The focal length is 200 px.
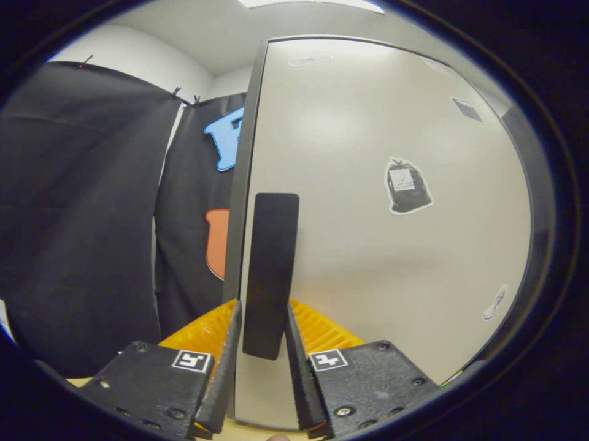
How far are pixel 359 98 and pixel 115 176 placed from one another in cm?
83.2

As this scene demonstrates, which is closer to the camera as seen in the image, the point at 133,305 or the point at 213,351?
the point at 213,351

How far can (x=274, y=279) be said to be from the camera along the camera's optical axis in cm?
14.3

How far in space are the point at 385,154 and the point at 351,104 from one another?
82 mm

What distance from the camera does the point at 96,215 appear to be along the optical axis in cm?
44.0

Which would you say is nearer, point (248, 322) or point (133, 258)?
point (248, 322)

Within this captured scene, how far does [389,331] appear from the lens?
0.472 ft

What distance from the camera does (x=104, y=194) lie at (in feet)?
1.554

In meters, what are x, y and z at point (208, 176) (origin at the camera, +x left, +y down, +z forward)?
(0.368, -0.223, 0.784)

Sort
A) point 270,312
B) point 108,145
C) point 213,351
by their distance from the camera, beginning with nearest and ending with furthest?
1. point 213,351
2. point 270,312
3. point 108,145

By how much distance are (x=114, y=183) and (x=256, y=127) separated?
70.1 centimetres

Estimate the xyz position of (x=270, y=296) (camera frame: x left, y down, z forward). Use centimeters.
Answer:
(1.7, 6.7, 14.2)

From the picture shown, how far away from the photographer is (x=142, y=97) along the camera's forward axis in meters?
0.543

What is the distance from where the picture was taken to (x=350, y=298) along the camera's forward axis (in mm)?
159

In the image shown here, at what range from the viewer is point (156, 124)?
66.7cm

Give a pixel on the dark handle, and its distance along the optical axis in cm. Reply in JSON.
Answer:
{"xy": [270, 269], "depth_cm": 14.4}

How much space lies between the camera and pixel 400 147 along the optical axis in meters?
0.173

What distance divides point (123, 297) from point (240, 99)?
1.183 m

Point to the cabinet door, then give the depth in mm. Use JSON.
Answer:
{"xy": [385, 245], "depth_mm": 159}
